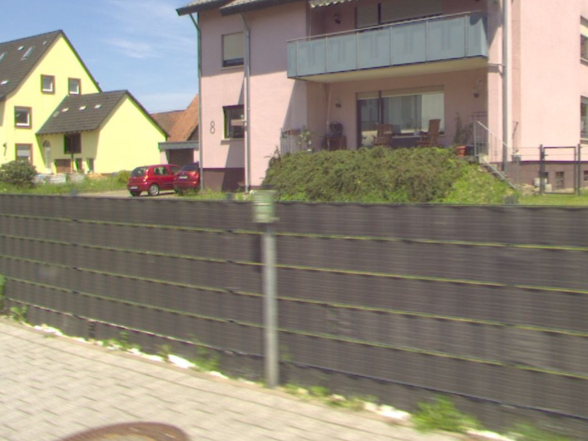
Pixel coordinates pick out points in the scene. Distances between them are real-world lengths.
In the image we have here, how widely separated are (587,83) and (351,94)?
9133 mm

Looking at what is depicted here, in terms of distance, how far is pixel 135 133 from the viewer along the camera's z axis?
5156 centimetres

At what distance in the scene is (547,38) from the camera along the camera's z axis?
19343 millimetres

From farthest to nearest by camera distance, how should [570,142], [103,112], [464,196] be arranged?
[103,112]
[570,142]
[464,196]

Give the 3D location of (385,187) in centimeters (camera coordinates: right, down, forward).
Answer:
(241, -81, 1649)

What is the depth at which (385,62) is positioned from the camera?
18.5 m

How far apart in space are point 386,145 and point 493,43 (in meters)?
5.34

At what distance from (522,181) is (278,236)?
49.1ft

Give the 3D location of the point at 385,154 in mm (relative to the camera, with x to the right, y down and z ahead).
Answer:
(2573, -1776, 17572)

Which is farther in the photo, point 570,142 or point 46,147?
point 46,147

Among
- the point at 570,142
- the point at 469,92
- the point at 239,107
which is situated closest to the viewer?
the point at 469,92

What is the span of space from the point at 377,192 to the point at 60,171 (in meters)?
37.8

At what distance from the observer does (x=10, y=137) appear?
5260cm

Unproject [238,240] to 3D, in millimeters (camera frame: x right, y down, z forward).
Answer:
(-361, 122, 4452)

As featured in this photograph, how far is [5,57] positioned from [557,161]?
170ft

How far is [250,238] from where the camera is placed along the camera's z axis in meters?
4.32

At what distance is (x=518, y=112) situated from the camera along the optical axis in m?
17.9

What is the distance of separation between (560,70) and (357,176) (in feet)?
29.1

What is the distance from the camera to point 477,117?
18.8 meters

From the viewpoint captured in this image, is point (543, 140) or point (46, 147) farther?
point (46, 147)

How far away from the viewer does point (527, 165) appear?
726 inches

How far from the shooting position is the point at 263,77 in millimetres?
23082
